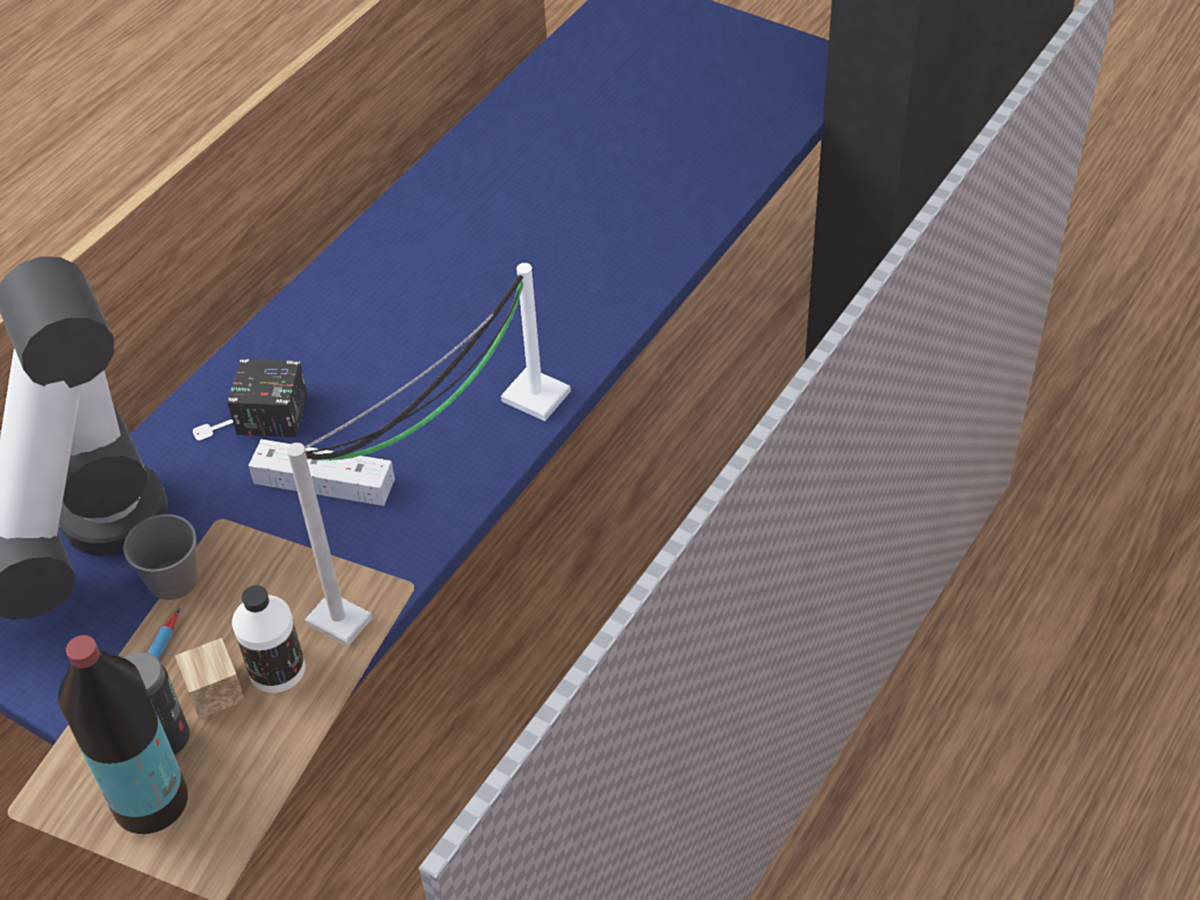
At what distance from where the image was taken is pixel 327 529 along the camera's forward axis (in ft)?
7.552

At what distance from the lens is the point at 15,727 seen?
276.5cm

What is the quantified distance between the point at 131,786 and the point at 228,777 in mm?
148

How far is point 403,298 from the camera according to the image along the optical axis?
257.8 centimetres

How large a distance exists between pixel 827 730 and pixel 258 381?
112.9 centimetres

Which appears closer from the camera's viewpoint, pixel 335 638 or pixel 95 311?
pixel 95 311

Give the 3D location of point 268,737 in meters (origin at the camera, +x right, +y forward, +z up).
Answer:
(-0.393, 2.098, -0.341)

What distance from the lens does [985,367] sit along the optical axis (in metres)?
2.846

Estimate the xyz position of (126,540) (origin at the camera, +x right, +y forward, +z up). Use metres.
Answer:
(-0.589, 2.201, -0.113)

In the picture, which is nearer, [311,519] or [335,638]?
[311,519]

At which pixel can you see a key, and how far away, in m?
[207, 430], 2.418 m

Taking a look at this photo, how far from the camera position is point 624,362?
2.490 metres

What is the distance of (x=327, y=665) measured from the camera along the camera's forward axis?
2162 millimetres

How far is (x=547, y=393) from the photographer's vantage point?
7.951 ft

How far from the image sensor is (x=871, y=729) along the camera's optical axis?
310.3 cm

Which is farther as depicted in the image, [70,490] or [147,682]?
[70,490]

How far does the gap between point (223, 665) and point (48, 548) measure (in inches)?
9.97

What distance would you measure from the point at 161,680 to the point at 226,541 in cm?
33.1
